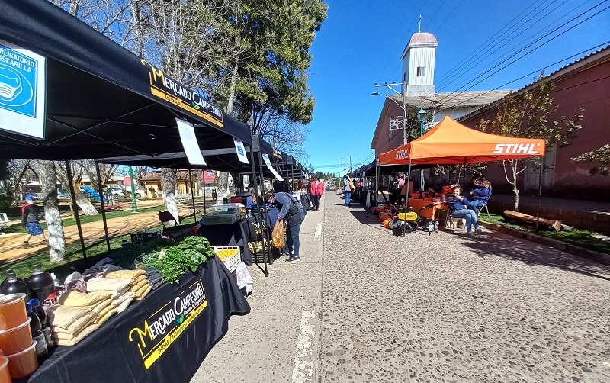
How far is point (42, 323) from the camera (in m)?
1.400
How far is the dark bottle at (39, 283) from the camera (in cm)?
182.6
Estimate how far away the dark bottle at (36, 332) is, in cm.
131.9
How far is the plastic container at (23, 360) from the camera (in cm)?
115.8
